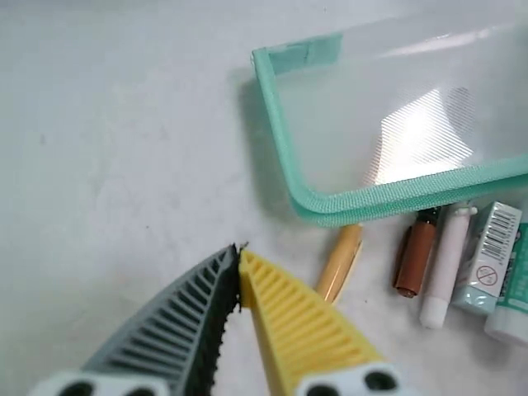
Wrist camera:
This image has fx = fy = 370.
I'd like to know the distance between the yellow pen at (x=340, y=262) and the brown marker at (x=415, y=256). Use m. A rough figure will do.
0.04 m or so.
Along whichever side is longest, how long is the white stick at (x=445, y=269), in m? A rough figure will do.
Best guess, 0.07 m.
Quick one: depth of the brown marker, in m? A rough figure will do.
It's about 0.20 m away.
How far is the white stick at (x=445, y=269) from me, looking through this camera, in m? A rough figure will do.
It's 0.20 m away.
